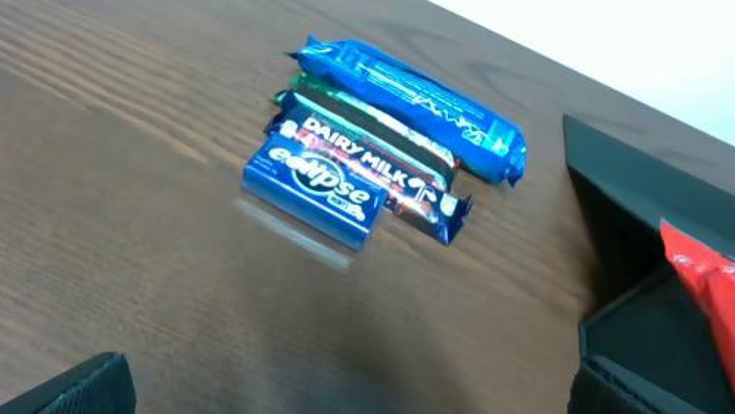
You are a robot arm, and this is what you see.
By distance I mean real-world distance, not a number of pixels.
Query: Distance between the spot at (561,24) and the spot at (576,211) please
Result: 26.7 cm.
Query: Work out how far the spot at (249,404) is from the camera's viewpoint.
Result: 20.5 cm.
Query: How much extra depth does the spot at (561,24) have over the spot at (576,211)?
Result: 16.0 cm.
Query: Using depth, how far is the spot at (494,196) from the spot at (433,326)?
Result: 13.0 cm.
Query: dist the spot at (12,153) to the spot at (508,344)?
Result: 28.6 cm.
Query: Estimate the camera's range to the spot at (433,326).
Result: 26.5 cm.
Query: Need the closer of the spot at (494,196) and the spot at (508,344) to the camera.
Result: The spot at (508,344).
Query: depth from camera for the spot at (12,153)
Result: 23.7 cm.
